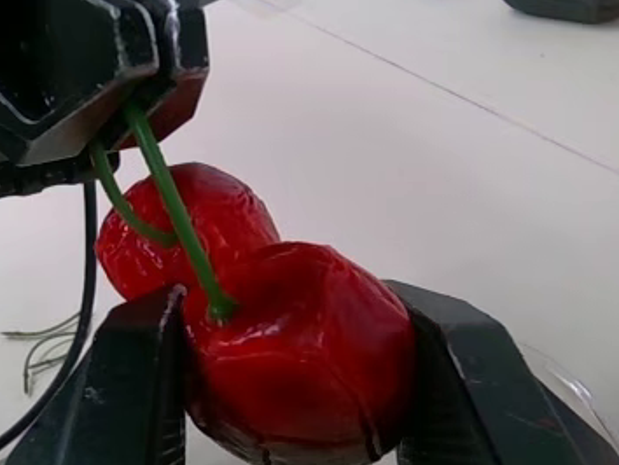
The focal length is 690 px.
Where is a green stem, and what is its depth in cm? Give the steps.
Pixel: (221, 301)
Endpoints: (126, 107), (228, 319)
Apparent size = sqrt((228 - 126)**2 + (319 - 107)**2) = 235 px
Actual size ~ 2.6 cm
Depth = focal length * actual size / apparent size = 690 * 2.6 / 235 = 7.6 cm
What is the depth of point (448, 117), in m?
0.41
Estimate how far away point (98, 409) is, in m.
0.06
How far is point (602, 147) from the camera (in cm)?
35.2
